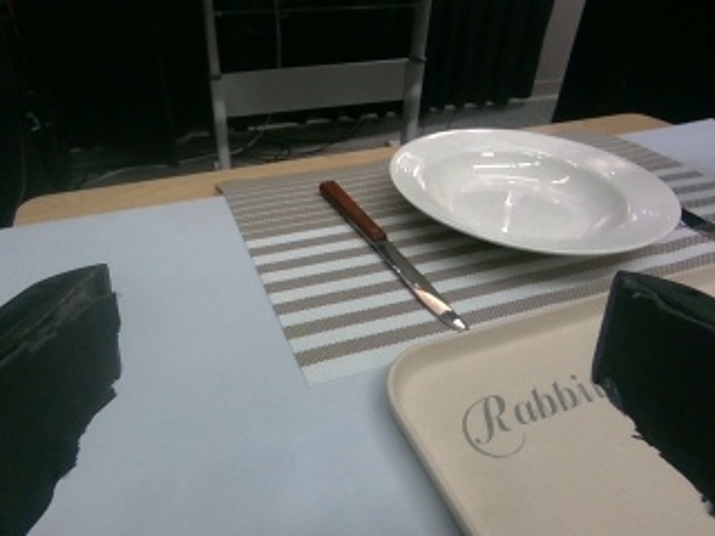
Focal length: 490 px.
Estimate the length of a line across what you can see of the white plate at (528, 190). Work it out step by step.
Physical size ≈ 20.5 cm
Edge pixels: (393, 164), (677, 221)
Size in the image = √((677 − 393)² + (221 − 164)²) = 290 px
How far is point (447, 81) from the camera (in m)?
2.439
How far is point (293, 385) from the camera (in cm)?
25.9
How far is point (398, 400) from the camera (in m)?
0.241
